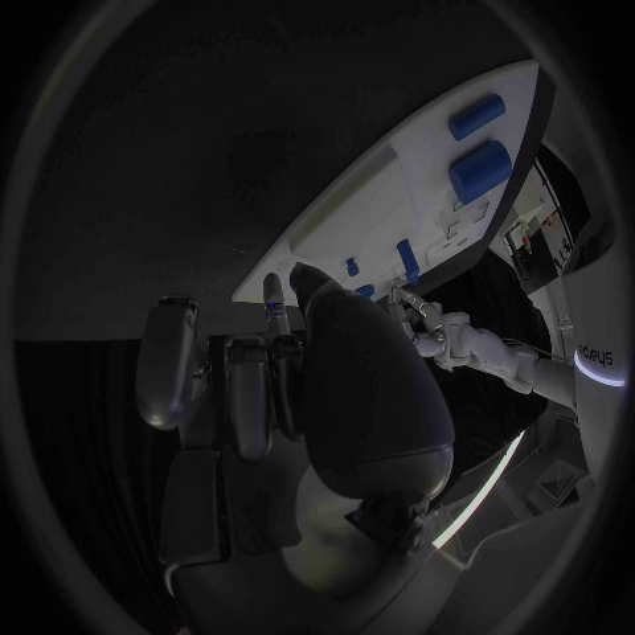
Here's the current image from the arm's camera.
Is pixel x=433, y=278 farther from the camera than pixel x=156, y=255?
yes
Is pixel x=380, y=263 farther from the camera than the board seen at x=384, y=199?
yes
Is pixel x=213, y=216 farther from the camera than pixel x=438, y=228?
no
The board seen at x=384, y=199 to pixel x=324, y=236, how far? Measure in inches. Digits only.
2
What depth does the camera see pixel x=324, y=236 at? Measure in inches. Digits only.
6
